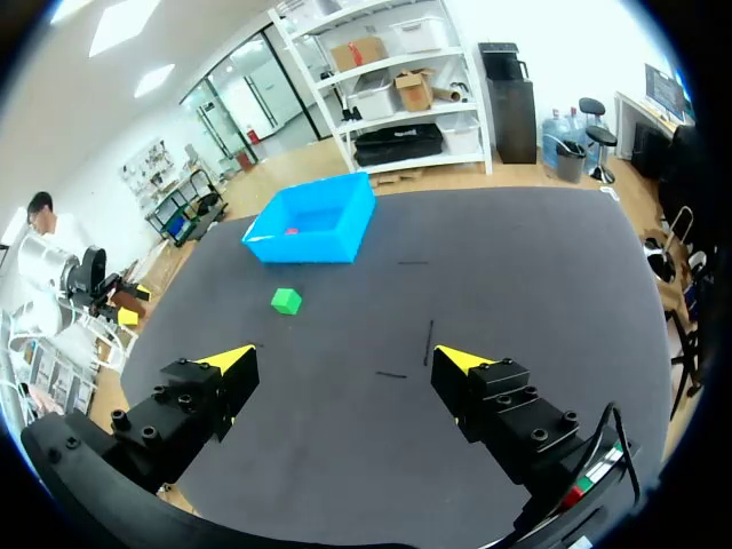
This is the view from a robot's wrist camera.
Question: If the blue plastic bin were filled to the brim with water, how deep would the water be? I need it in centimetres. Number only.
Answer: 7.1

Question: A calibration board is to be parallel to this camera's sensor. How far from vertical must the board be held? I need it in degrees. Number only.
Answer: 47

